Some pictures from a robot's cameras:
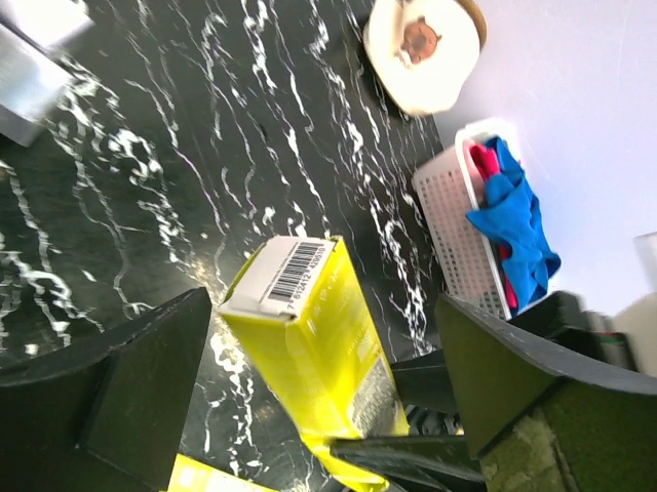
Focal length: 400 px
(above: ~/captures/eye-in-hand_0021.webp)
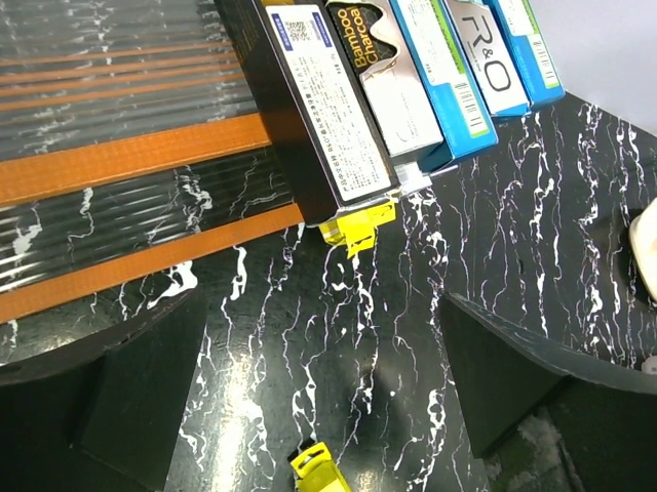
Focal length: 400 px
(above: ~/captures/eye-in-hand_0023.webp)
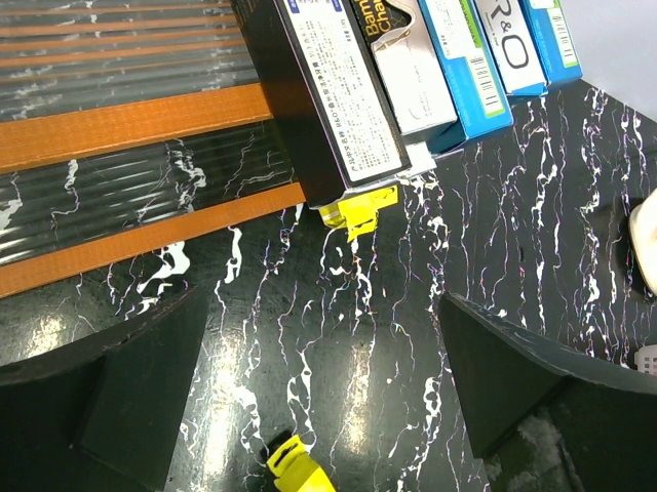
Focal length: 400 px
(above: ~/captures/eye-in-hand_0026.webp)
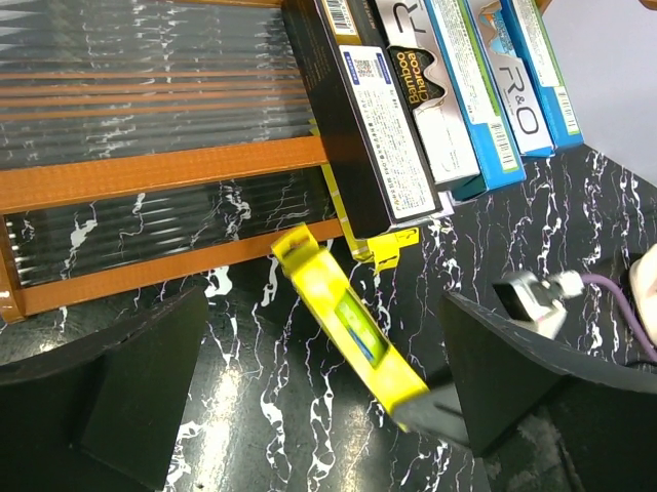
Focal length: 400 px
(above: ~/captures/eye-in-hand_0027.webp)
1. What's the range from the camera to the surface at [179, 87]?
Roughly 411 mm
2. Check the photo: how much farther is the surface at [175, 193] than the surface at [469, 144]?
Roughly 91 mm
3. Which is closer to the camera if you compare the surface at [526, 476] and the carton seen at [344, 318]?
The surface at [526, 476]
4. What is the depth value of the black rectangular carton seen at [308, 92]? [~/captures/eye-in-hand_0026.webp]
Roughly 203 mm
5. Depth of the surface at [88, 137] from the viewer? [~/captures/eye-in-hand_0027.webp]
Roughly 362 mm
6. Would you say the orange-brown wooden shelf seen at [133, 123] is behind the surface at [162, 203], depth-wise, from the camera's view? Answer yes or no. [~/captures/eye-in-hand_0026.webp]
No
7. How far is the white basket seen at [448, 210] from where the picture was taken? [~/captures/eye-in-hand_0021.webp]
Roughly 615 mm
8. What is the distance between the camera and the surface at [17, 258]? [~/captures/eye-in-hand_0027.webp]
Roughly 321 mm
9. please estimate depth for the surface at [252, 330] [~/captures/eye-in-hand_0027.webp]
Roughly 398 mm
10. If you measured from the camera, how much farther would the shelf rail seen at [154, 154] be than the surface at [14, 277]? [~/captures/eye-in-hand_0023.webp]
Roughly 52 mm
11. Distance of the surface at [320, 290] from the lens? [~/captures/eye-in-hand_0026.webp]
Roughly 410 mm
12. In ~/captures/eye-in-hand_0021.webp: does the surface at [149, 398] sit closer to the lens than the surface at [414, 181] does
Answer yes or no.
Yes
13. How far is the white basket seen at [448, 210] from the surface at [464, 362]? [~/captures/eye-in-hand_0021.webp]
Roughly 524 mm
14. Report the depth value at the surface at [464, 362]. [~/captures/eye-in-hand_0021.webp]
Roughly 119 mm
